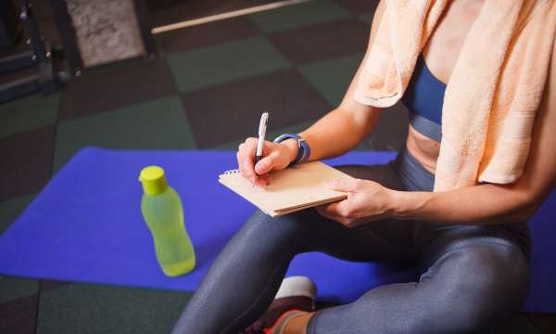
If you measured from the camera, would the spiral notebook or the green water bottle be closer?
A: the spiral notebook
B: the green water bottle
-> A: the spiral notebook
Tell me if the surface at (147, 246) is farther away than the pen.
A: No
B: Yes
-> B: Yes
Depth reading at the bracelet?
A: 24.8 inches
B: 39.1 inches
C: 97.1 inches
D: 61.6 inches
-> B: 39.1 inches
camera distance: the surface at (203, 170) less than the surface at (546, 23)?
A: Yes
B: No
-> B: No
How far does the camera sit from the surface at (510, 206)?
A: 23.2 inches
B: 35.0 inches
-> B: 35.0 inches
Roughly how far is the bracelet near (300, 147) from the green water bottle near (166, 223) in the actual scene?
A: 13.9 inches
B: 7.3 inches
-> A: 13.9 inches
